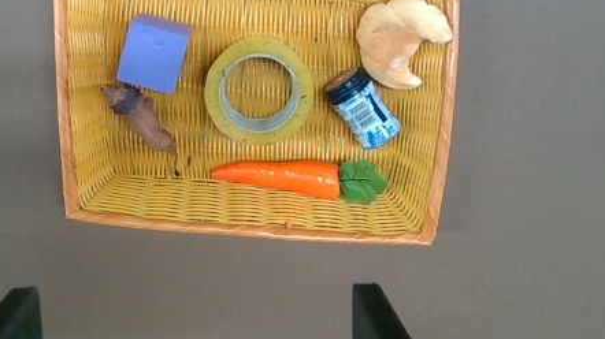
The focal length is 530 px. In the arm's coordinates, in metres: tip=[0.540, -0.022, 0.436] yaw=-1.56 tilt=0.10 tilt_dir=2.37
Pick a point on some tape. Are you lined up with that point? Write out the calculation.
Tape: pixel (258, 89)
Going straight down, the gripper lands at: (245, 82)
Gap right in the image ≈ 0.014 m
Gap up in the image ≈ -0.008 m
Image right, in the arm's axes = (cos(yaw), sin(yaw)) = (cos(-1.56), sin(-1.56)) = (0.011, -1.000)
Image up, in the arm's axes = (-sin(yaw), cos(yaw)) = (1.000, 0.011)
Move = gap right × image right + gap up × image up = 0.014 × (0.011, -1.000) + (-0.008) × (1.000, 0.011) = (-0.008, -0.014) m
Target = tip + move = (0.540, -0.022) + (-0.008, -0.014) = (0.532, -0.036) m
Distance to move = √((-0.008)² + (-0.014)²) = 0.016 m
Lined up (within 0.02 m)? 0.016 < 0.02, so yes
